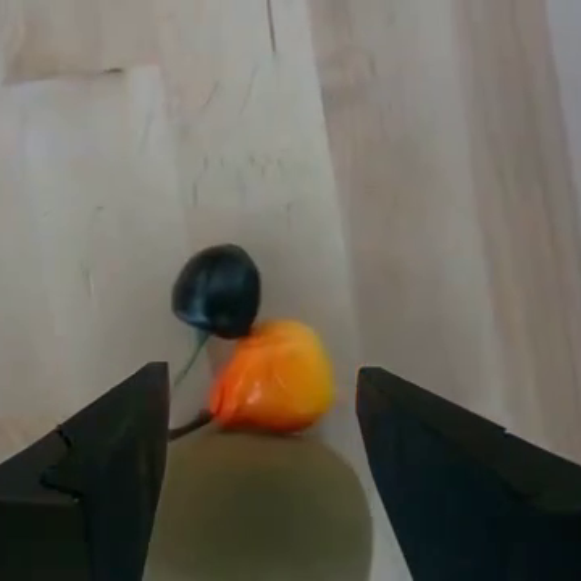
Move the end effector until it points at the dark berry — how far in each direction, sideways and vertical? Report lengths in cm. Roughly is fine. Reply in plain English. Roughly 1 cm to the left and 1 cm up.
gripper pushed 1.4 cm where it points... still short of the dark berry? Yes
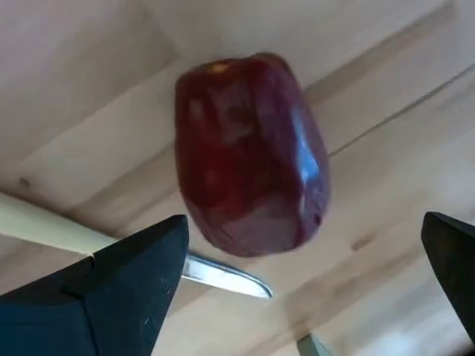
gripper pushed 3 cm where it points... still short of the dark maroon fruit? No
